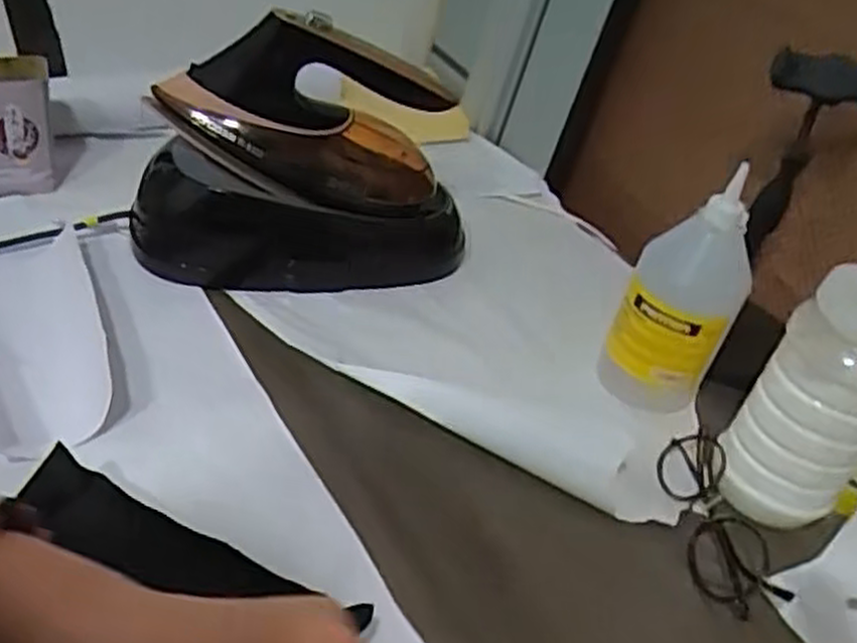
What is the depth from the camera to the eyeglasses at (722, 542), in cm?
53.0
